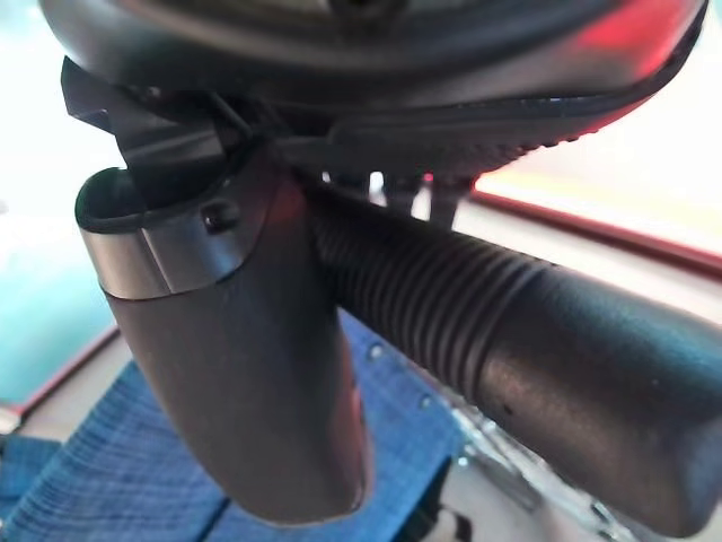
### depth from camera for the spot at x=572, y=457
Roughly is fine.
That's 5 cm.

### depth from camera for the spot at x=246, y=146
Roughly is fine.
That's 6 cm.

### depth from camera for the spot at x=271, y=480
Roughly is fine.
That's 8 cm.

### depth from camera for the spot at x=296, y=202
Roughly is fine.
That's 7 cm.

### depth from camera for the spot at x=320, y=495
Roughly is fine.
That's 8 cm.

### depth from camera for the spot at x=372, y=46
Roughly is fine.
That's 4 cm.

